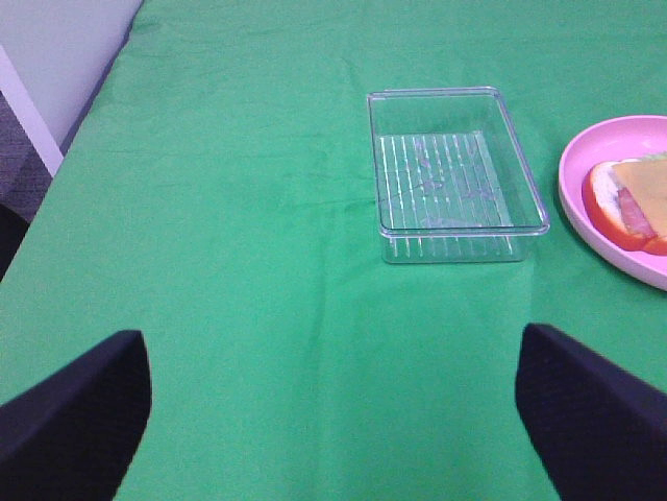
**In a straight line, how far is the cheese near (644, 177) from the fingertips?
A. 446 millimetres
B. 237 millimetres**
A

